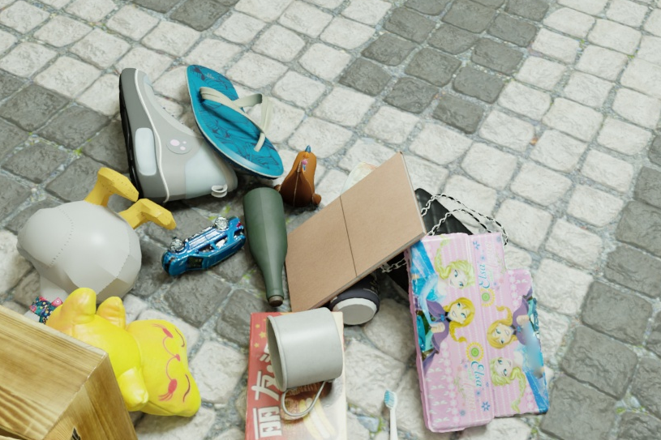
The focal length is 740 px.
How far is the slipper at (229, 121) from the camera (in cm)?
109.0
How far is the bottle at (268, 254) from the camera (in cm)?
98.9
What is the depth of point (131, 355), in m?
0.776
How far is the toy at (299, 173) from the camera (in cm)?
104.4
